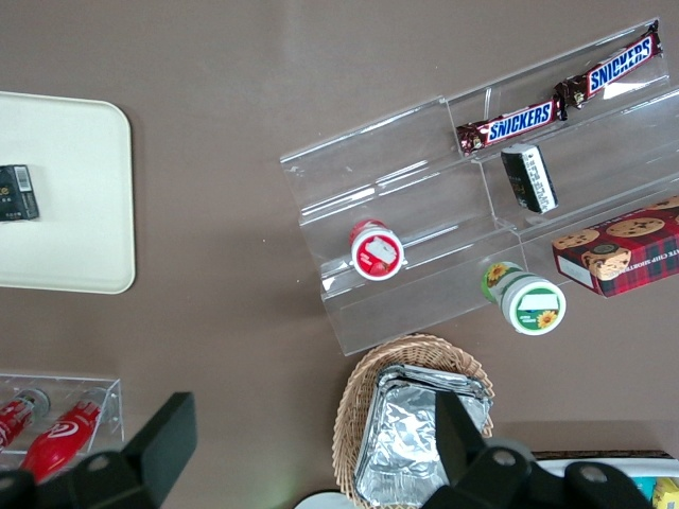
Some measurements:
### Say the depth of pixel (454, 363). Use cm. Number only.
61.6

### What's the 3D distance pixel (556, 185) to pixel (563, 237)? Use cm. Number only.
13.5

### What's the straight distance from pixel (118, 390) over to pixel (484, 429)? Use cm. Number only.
55.0

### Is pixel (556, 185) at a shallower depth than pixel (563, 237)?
No

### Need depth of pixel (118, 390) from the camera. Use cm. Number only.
64.3

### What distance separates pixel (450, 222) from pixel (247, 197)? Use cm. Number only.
28.2

